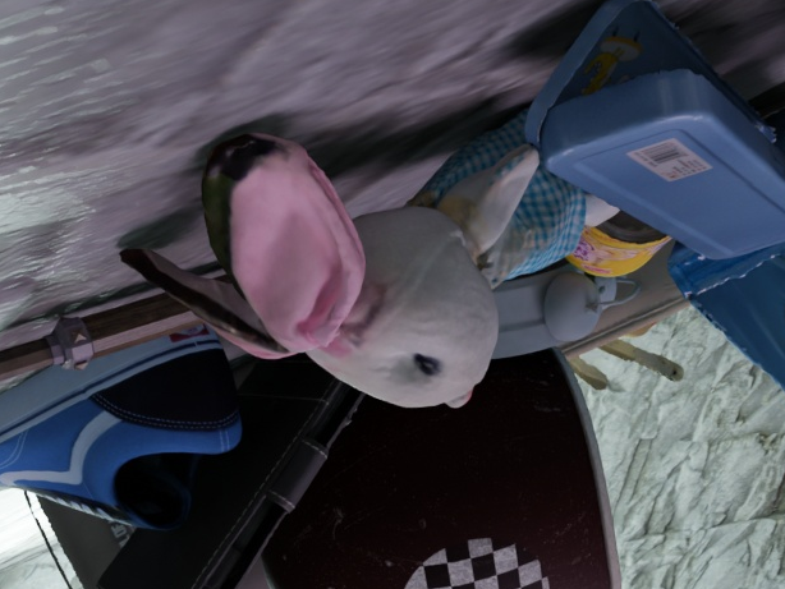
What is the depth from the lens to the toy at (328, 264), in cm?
46.2
